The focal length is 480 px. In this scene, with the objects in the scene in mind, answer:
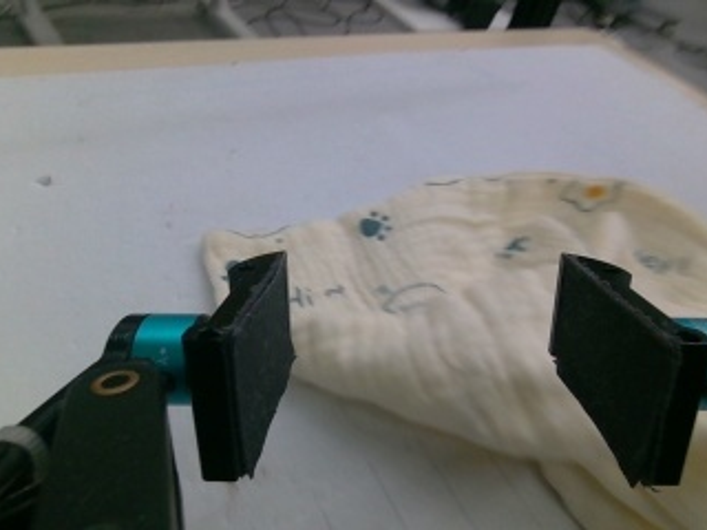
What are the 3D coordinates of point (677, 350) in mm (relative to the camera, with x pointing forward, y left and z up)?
(65, -45, -12)

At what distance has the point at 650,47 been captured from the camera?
100.93 inches

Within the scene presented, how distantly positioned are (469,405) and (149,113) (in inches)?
8.80

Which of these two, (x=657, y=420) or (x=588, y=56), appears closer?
(x=657, y=420)

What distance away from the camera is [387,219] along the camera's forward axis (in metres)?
0.23

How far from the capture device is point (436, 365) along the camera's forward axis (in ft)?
0.49

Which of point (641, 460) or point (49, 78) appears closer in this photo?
point (641, 460)

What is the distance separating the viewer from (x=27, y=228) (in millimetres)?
195

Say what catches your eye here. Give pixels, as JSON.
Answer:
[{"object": "cloth", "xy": [482, 321]}]

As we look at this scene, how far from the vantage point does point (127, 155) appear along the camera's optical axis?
23.6 centimetres

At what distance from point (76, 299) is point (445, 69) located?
1.006 feet

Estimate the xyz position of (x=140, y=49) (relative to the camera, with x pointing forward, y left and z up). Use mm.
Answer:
(309, 135, 136)

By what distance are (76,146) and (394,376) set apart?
18.9cm

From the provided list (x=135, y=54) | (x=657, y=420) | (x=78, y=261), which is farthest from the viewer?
(x=135, y=54)

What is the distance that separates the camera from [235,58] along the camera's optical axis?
320 millimetres

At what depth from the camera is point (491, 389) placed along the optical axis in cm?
13.8

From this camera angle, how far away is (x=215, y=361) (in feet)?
0.23

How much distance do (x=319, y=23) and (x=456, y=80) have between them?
1.83m
